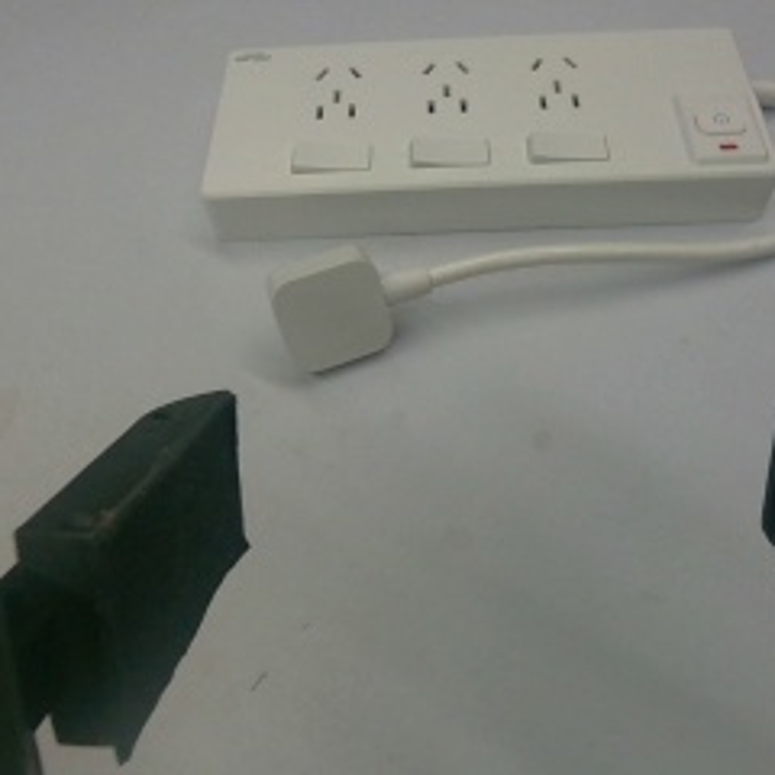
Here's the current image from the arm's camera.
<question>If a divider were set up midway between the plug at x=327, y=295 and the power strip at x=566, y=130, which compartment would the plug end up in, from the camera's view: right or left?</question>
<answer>left</answer>
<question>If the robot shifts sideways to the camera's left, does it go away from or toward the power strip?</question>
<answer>away from</answer>
